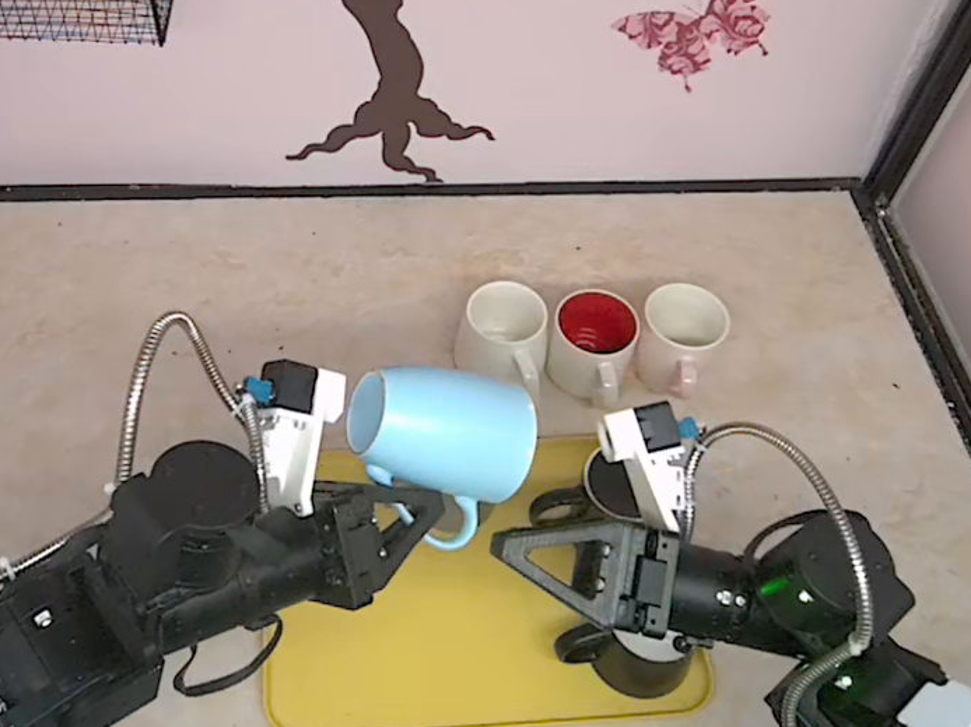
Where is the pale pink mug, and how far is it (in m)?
(686, 325), 1.015 m
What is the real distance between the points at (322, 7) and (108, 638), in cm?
76.2
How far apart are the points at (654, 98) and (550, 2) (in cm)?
18.6
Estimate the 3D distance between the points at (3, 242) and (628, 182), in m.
0.766
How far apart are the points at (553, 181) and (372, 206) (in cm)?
23.2
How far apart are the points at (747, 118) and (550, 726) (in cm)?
74.3
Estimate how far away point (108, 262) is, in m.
1.173
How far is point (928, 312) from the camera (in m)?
1.181
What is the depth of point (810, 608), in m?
0.576
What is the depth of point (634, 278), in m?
1.158
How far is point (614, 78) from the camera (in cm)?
117.9
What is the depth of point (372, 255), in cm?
117.9
